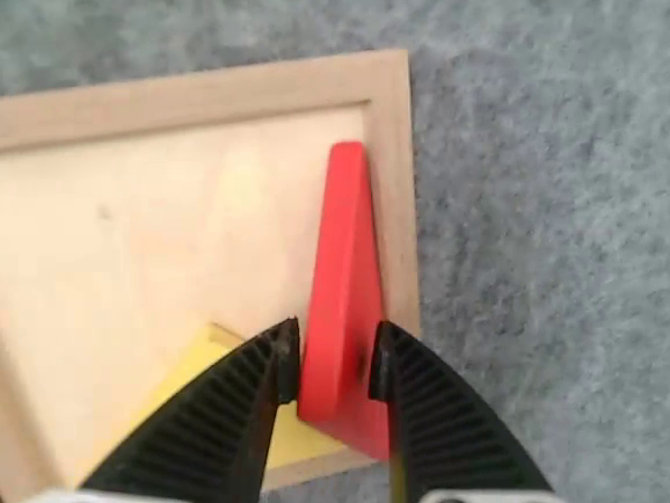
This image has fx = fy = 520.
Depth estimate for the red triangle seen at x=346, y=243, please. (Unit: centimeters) 12.8 centimeters
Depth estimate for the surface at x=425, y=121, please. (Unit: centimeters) 14.6 centimeters
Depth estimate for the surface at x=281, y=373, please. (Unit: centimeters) 11.3 centimeters
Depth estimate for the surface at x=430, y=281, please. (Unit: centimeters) 16.5 centimeters
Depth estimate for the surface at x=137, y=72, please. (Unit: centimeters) 12.2 centimeters
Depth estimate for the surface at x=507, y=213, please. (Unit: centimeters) 16.4 centimeters
